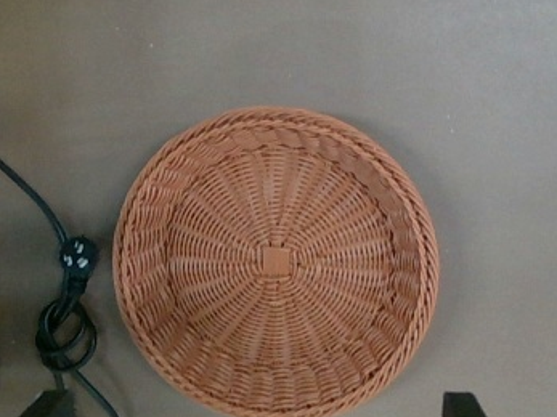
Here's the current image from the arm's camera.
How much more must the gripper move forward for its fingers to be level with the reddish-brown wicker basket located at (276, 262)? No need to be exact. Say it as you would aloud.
forty-two centimetres
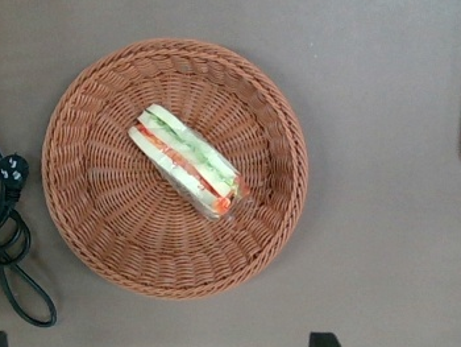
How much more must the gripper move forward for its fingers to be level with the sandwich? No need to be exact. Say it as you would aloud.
thirty-six centimetres
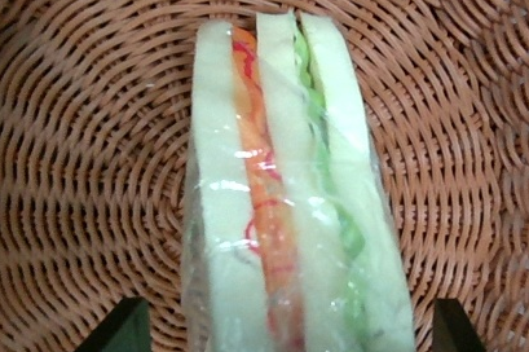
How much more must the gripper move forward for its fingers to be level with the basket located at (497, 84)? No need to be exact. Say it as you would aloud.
four centimetres
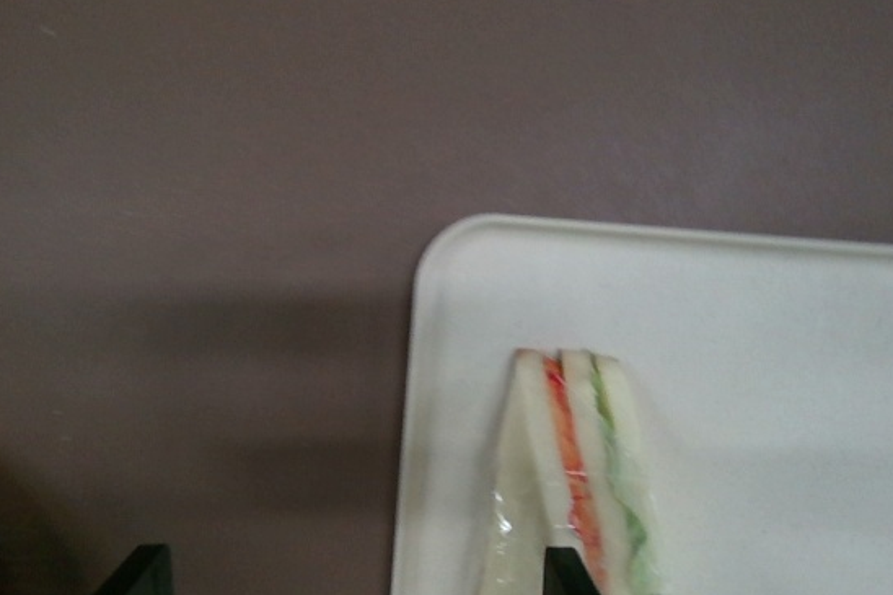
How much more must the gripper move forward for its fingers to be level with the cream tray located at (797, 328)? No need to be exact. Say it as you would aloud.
twelve centimetres
